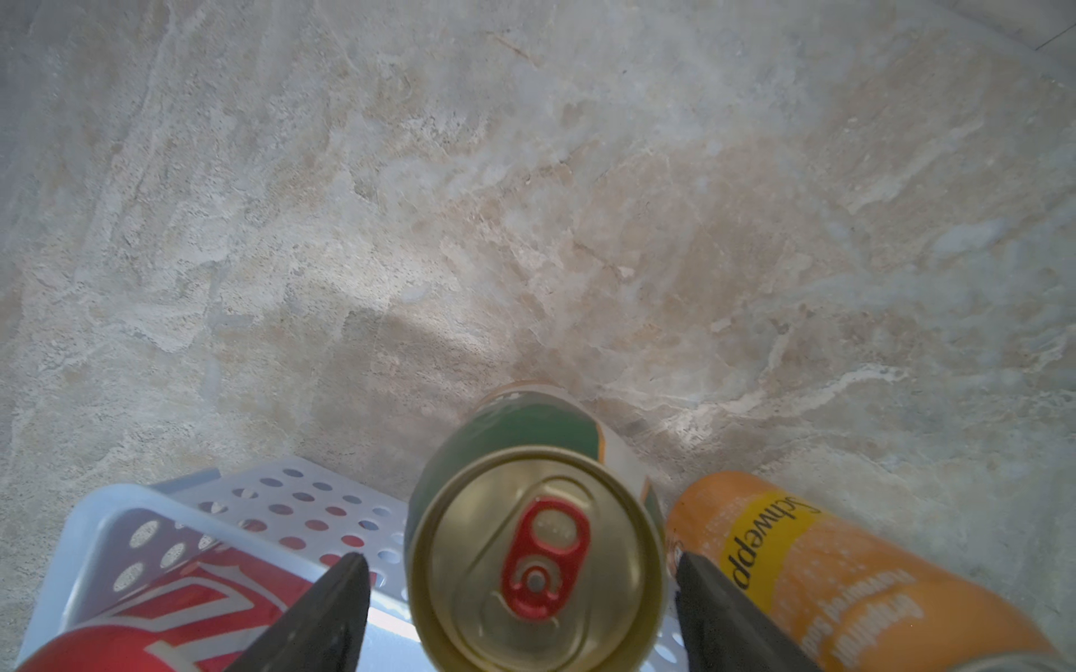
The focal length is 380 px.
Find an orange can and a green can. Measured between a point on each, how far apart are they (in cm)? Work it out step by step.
Orange can: at (876, 612), depth: about 9.2 cm
Green can: at (536, 568), depth: about 7.9 cm
Gap in the image plane: about 8.5 cm
Depth gap = 9.2 - 7.9 = 1.3 cm
Distance = sqrt(gap in the image plane^2 + depth gap^2) = sqrt(8.5^2 + 1.3^2) = 8.6 cm
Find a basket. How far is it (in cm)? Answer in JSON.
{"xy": [308, 516], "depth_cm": 14.3}
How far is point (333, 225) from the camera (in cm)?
19.9
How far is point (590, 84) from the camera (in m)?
0.197
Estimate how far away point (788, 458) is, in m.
0.194
